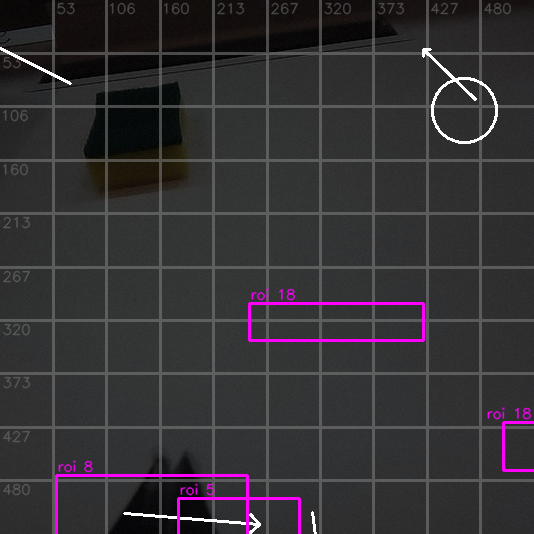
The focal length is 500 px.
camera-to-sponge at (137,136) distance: 361 mm.
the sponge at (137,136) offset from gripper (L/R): 59 mm left.
